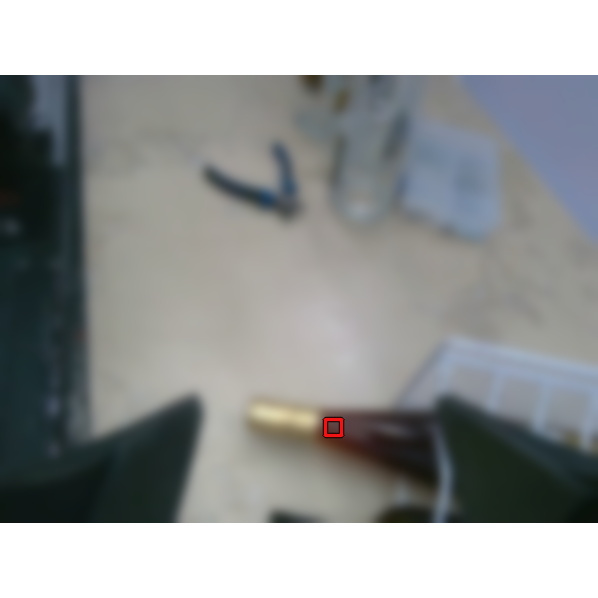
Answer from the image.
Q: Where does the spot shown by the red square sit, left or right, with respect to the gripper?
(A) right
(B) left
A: (A)
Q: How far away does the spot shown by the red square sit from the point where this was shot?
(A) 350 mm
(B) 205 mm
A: (A)
